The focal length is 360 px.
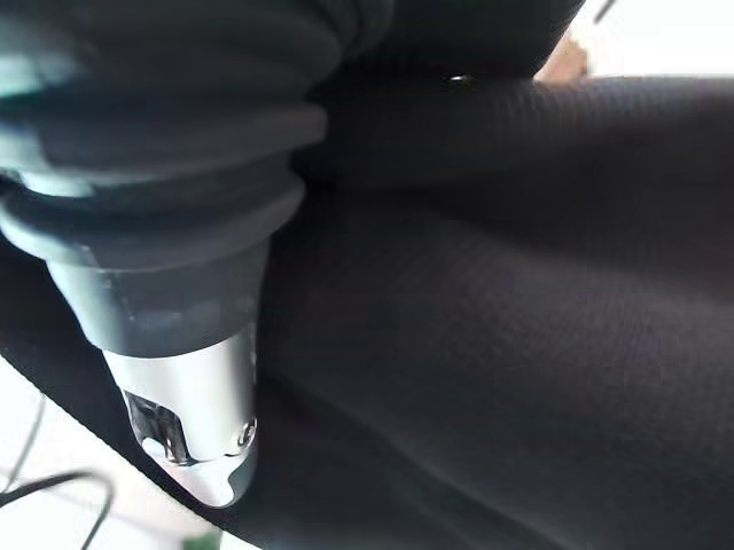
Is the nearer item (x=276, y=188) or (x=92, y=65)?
(x=92, y=65)

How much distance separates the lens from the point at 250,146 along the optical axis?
55mm

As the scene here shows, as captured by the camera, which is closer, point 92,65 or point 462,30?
point 92,65

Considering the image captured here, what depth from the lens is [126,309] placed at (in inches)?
2.72

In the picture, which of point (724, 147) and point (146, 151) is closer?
point (146, 151)

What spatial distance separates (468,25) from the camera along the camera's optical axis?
6.5 cm

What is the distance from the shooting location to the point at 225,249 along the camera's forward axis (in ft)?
0.203

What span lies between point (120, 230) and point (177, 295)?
1.6 centimetres

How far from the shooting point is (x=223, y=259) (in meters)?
0.064

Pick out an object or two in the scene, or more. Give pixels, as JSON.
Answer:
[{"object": "black garment", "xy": [516, 288]}]

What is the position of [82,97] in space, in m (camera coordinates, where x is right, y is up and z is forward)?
(-0.033, 0.023, 0.043)

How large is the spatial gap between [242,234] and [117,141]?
2.2 cm

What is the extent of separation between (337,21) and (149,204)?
4.6 centimetres

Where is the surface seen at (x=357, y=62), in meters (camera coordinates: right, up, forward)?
(0.001, 0.045, 0.071)

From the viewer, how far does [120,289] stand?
6.4cm

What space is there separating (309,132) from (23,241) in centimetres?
5.1

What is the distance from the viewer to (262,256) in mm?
70

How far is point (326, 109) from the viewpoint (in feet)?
0.258
